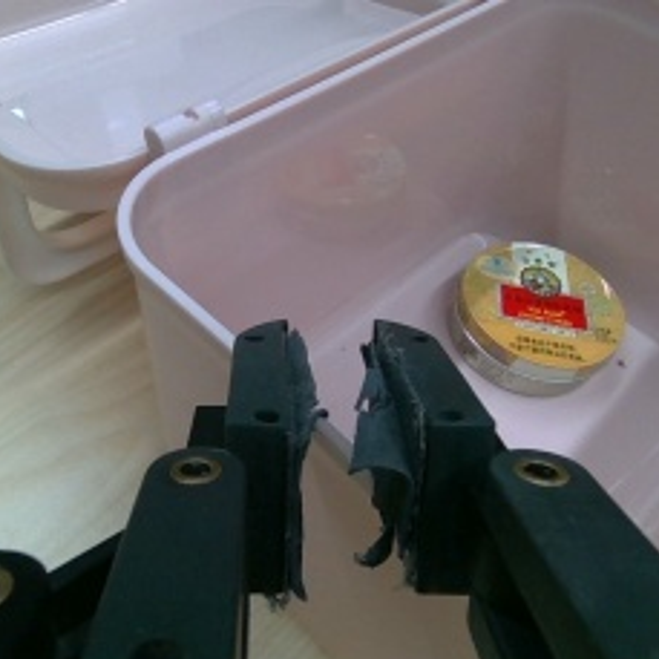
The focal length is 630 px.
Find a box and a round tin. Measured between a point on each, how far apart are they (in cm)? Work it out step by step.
Box: at (602, 128), depth ≈ 25.7 cm
Round tin: at (539, 315), depth ≈ 26.1 cm
Offset across the image ≈ 8.1 cm
Depth offset = 26.1 - 25.7 = 0.4 cm
Distance = √(offset across the image² + depth offset²) = √(8.1² + 0.4²) = 8.1 cm
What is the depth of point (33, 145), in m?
0.203
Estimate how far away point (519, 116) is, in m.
0.263
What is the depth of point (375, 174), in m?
0.218
